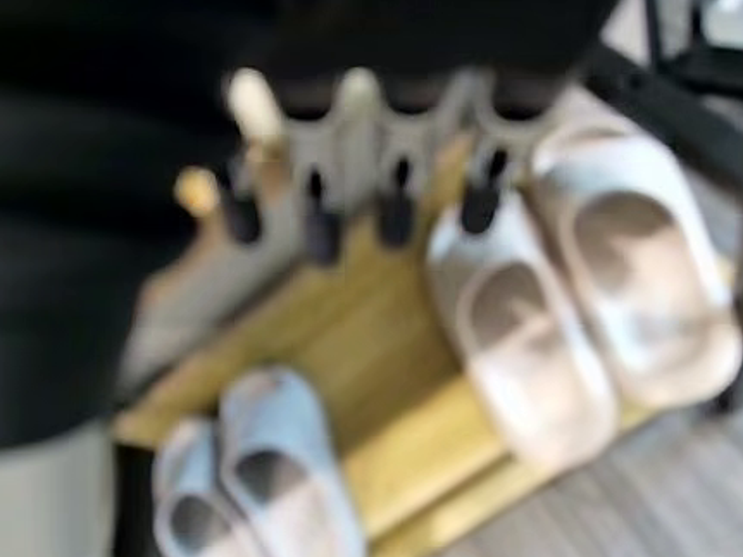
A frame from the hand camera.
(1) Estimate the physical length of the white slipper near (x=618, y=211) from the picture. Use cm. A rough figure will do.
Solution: 25 cm
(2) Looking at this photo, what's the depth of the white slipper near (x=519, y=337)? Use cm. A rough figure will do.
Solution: 44 cm
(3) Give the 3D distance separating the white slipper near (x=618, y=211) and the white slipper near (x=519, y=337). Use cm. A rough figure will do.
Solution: 12 cm
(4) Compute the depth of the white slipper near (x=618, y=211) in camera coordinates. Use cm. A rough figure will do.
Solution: 43 cm
